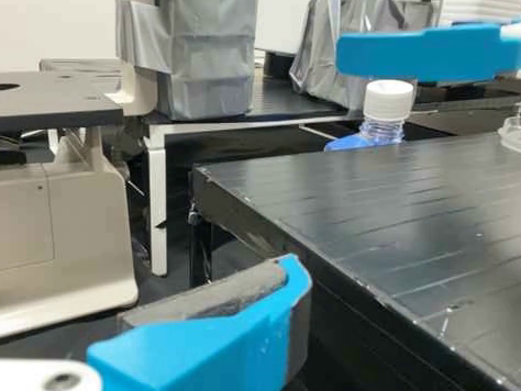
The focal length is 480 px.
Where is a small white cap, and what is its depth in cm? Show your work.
Pixel: (387, 97)
Edge pixels: (365, 101), (412, 101)
Size in the image = 412 − 365 = 47 px
Physical size ≈ 3.9 cm
Distance from the camera = focal length × physical size / size in the image = 480 × 3.9 / 47 = 39.8 cm
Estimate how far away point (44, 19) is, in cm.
92.9
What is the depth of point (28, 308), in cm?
39.8
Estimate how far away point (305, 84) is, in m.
0.574
